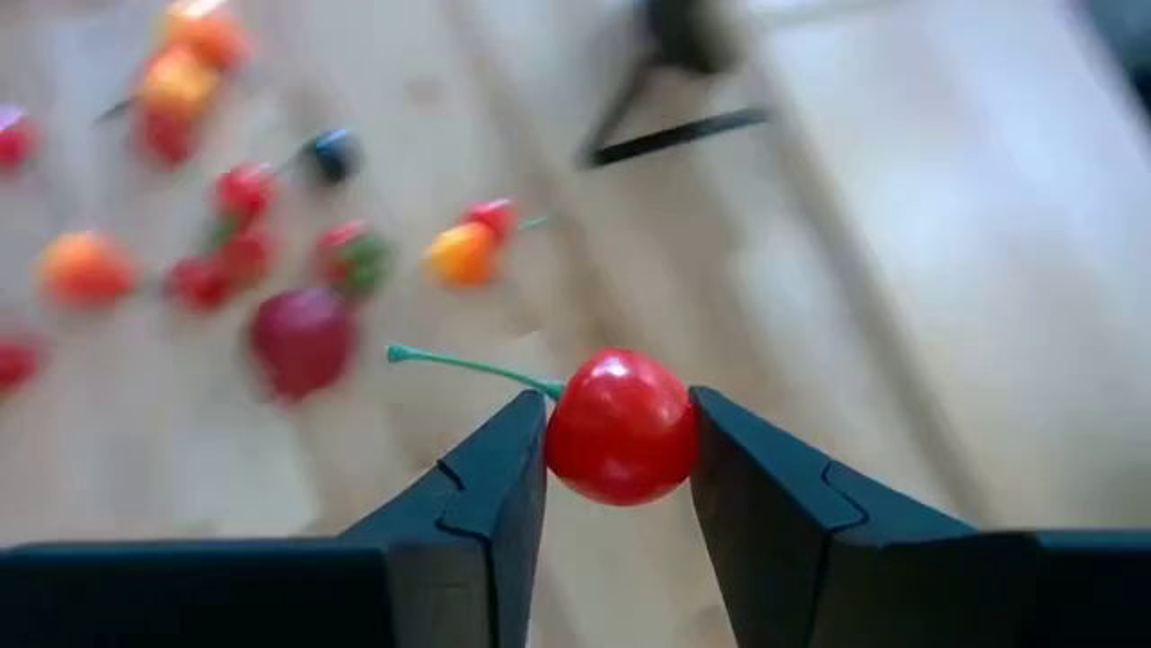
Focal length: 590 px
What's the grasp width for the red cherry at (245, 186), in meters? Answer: ~0.025 meters
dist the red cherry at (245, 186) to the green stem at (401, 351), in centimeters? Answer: ~10.8 centimeters
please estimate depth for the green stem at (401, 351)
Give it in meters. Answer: ~0.299 meters
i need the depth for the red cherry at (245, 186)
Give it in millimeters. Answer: ~279 millimeters
